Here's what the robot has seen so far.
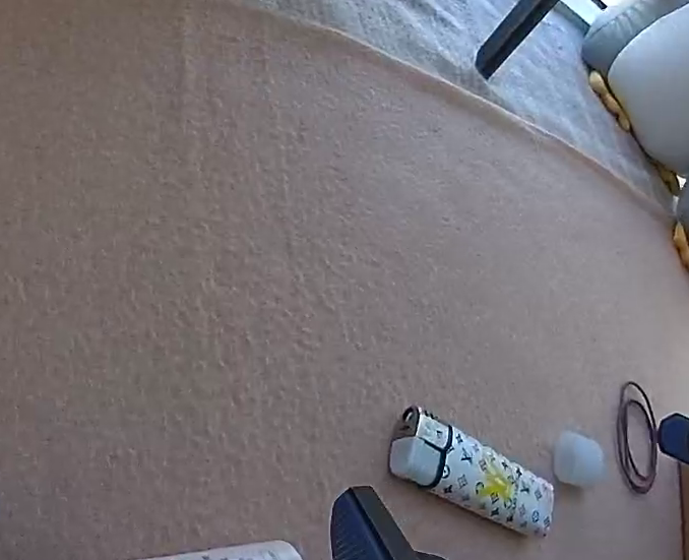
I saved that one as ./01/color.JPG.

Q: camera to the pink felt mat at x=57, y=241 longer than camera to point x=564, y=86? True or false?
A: False
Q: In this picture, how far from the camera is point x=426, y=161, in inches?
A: 10.2
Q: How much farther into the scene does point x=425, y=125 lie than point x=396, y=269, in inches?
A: 1.9
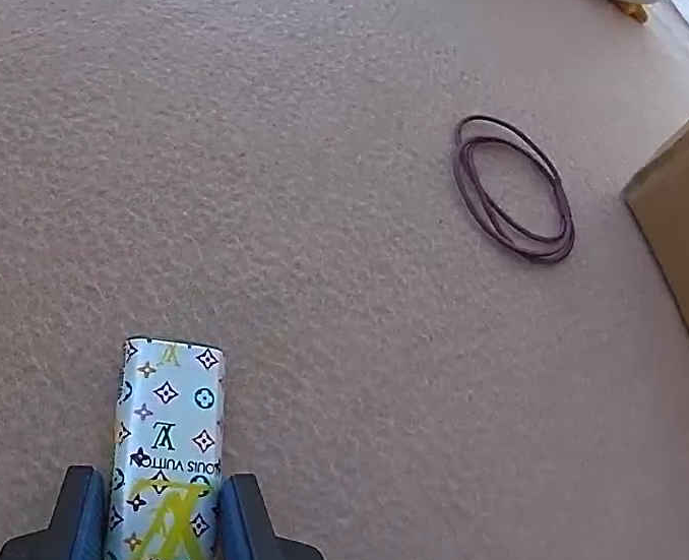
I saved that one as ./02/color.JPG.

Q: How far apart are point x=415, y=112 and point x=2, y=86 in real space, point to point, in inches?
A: 5.3
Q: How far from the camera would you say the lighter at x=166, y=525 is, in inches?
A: 4.3
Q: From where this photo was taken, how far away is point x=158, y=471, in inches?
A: 4.5
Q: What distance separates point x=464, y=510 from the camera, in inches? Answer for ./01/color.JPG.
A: 8.0
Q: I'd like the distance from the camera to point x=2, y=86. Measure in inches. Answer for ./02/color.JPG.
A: 5.9
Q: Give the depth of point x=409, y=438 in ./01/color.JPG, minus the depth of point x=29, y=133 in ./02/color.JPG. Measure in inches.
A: 1.6
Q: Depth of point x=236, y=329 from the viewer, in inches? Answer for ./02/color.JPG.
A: 5.8
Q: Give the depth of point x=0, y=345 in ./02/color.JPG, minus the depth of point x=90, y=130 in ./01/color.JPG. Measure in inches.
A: -1.7
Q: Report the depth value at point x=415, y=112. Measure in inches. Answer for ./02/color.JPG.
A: 8.3
